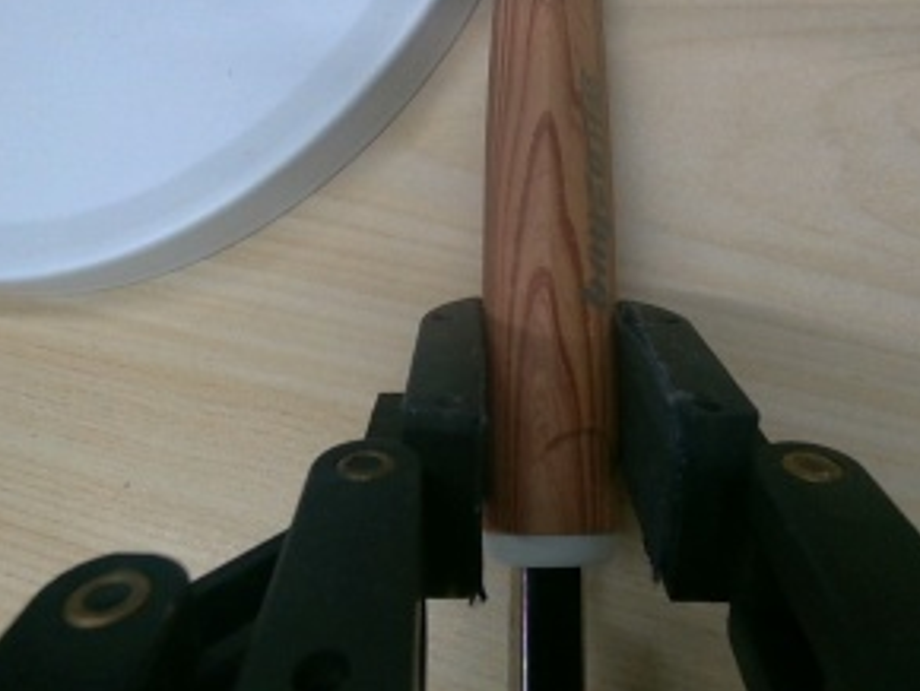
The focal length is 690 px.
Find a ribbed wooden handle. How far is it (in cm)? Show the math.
Position in the image: (550, 175)
Endpoints: (486, 234), (610, 234)
Size in pixels = 610 - 486 = 124 px
Physical size ≈ 1.7 cm
Distance from the camera = focal length * physical size / size in pixels = 690 * 1.7 / 124 = 9.5 cm
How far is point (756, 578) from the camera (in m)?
0.070
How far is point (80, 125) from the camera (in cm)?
14.0
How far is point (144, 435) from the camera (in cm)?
13.7
